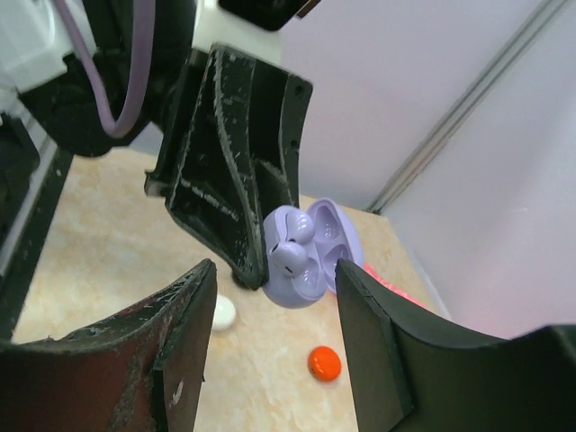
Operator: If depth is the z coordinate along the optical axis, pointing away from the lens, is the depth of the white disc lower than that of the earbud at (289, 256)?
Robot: no
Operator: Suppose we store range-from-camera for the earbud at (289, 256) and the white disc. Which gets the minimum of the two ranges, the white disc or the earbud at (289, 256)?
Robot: the earbud
